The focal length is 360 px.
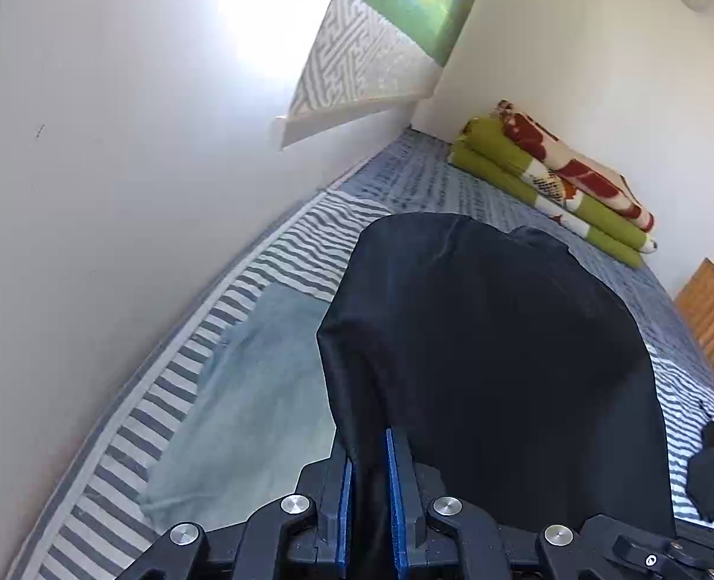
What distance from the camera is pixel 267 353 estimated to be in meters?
0.293

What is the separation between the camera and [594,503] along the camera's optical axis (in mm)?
147

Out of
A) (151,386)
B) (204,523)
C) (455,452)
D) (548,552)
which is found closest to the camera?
(548,552)

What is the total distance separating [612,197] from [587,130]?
1.684 ft

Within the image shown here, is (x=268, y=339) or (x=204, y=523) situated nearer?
(x=204, y=523)

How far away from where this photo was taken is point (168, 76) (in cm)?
18.8

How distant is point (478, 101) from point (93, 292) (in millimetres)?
1812

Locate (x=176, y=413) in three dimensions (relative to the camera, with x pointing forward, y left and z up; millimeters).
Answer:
(283, 162, -105)

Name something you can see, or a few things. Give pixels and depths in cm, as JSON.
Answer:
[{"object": "dark pants", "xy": [493, 361], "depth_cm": 18.2}, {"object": "folded light blue cloth", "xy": [250, 383], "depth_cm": 26.9}, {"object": "bed", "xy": [309, 265], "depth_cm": 50.0}]

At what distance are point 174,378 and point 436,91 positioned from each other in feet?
5.786

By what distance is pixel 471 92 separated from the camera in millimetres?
1547

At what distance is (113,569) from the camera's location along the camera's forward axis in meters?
0.164

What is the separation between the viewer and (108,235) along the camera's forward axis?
21.1 cm

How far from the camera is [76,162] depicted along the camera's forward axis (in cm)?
15.2

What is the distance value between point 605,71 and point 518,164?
86.7 cm

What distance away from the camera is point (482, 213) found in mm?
974

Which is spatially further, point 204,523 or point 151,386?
point 151,386

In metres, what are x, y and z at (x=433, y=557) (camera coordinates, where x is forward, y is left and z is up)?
(0.058, -0.015, -0.053)
